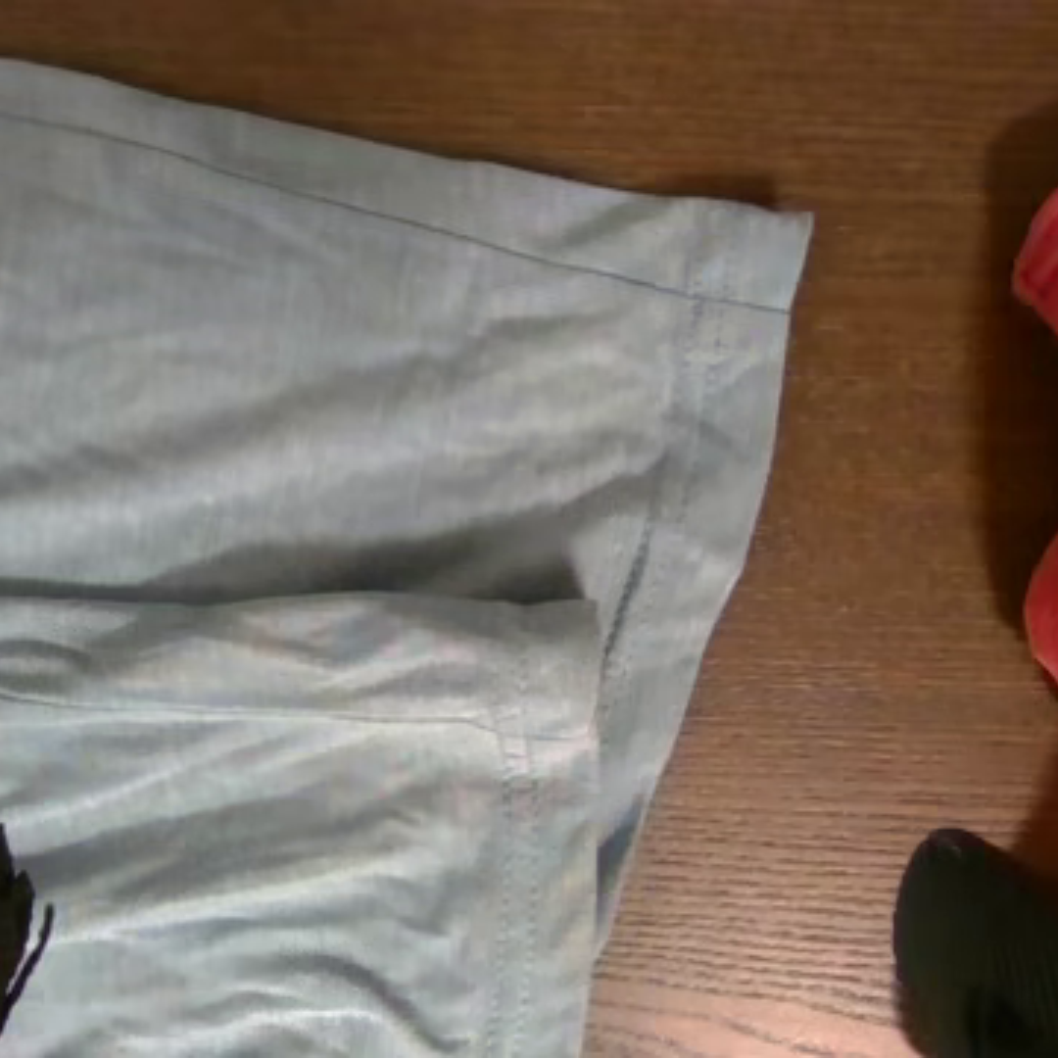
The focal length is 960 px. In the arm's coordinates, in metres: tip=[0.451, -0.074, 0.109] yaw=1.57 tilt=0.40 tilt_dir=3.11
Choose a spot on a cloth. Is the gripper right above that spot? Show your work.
Cloth: at (151, 445)
Where the gripper would land: (453, 676)
Error right in the picture ~ -0.065 m
Error up in the picture ~ 0.049 m
Picture right, in the arm's axes = (cos(yaw), sin(yaw)) = (cos(1.57), sin(1.57)) = (0.001, 1.000)
Picture up, in the arm's axes = (-sin(yaw), cos(yaw)) = (-1.000, 0.001)
Move = error right * picture right + error up * picture up = -0.065 * (0.001, 1.000) + 0.049 * (-1.000, 0.001) = (-0.049, -0.065) m
Target = tip + move = (0.451, -0.074) + (-0.049, -0.065) = (0.402, -0.139) m
Distance to move = sqrt((-0.049)**2 + (-0.065)**2) = 0.081 m
Lined up (within 0.02 m)? 0.081 >= 0.02, so no
